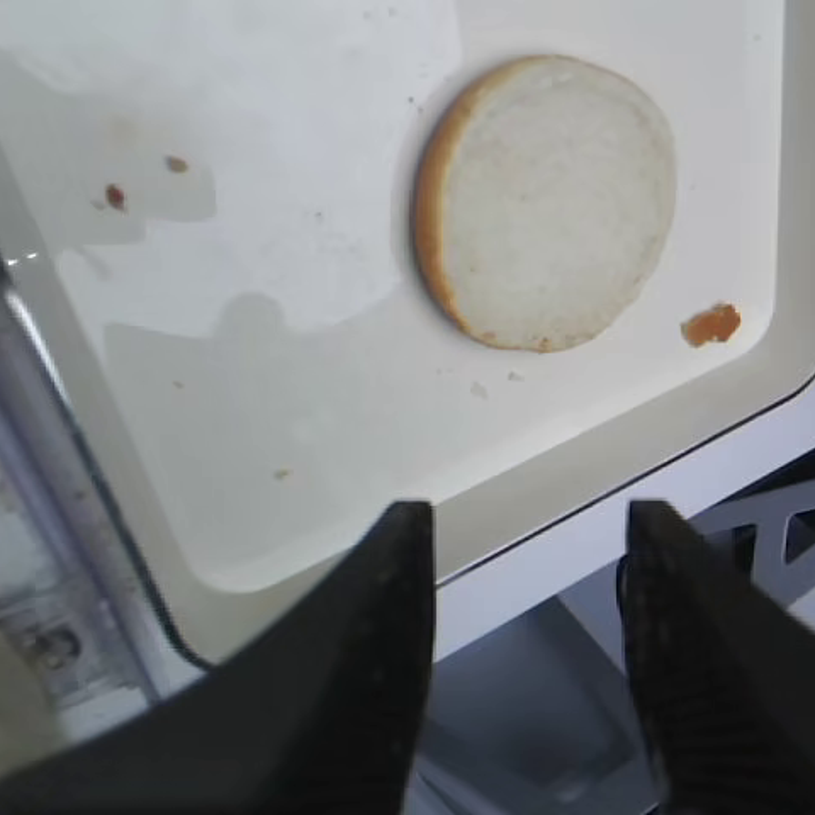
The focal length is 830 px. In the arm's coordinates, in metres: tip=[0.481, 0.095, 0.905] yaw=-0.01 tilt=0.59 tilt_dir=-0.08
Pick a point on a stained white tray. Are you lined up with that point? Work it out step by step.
Stained white tray: pixel (289, 340)
Going straight down, the gripper lands at: (257, 316)
Error right in the image ~ 0.008 m
Error up in the image ~ -0.008 m
Image right, in the arm's axes = (cos(yaw), sin(yaw)) = (cos(-0.01), sin(-0.01)) = (1.000, -0.010)
Image up, in the arm's axes = (-sin(yaw), cos(yaw)) = (0.010, 1.000)
Move = error right * image right + error up * image up = 0.008 * (1.000, -0.010) + (-0.008) * (0.010, 1.000) = (0.008, -0.008) m
New position = tip + move = (0.481, 0.095) + (0.008, -0.008) = (0.489, 0.087) m
Distance to move = sqrt(0.008**2 + (-0.008)**2) = 0.011 m
Lined up (within 0.02 m)? 0.011 < 0.02, so yes
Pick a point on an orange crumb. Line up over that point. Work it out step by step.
Orange crumb: pixel (712, 325)
Going straight down, the gripper lands at: (257, 316)
Error right in the image ~ 0.164 m
Error up in the image ~ -0.035 m
Image right, in the arm's axes = (cos(yaw), sin(yaw)) = (cos(-0.01), sin(-0.01)) = (1.000, -0.010)
Image up, in the arm's axes = (-sin(yaw), cos(yaw)) = (0.010, 1.000)
Move = error right * image right + error up * image up = 0.164 * (1.000, -0.010) + (-0.035) * (0.010, 1.000) = (0.164, -0.037) m
New position = tip + move = (0.481, 0.095) + (0.164, -0.037) = (0.645, 0.058) m
Distance to move = sqrt(0.164**2 + (-0.037)**2) = 0.168 m
Already lined up (within 0.02 m)? 0.168 >= 0.02, so no
